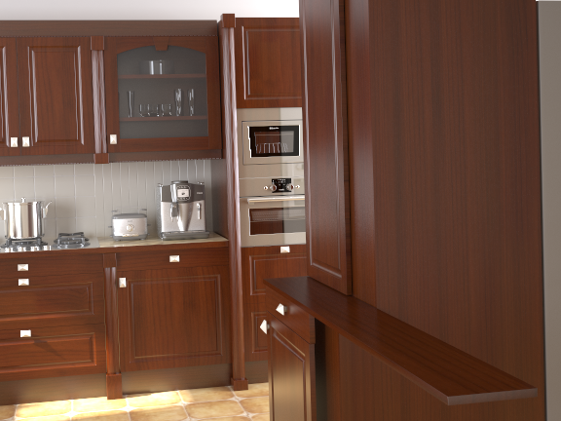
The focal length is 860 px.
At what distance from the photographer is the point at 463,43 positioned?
272 cm

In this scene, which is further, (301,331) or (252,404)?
(252,404)

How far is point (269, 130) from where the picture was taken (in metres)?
4.75

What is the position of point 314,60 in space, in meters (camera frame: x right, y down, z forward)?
(0.12, -0.55, 3.16)

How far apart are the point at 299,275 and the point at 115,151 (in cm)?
123

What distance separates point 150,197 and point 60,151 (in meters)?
0.75

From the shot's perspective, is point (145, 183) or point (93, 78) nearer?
point (93, 78)

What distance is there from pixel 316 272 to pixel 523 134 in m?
0.94

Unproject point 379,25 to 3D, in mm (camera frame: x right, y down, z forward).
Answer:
(304, -570, 2649)

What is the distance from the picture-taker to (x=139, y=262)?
15.1 feet

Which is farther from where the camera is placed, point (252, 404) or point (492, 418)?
point (252, 404)

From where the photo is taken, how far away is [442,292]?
2.75 metres

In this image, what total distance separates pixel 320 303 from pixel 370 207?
36 centimetres

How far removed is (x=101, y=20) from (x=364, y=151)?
2.41 metres

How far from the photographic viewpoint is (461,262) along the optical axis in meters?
2.76

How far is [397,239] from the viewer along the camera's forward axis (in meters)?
2.71

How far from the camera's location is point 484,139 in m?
2.76

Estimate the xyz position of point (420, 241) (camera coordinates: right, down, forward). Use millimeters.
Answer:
(437, 95, 2725)

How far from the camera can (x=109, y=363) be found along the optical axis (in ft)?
15.1

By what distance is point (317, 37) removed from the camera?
3111 millimetres

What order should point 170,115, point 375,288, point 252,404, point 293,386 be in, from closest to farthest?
point 375,288, point 293,386, point 252,404, point 170,115

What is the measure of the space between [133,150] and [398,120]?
91.4 inches

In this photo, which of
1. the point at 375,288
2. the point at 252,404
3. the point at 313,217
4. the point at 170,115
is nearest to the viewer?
the point at 375,288
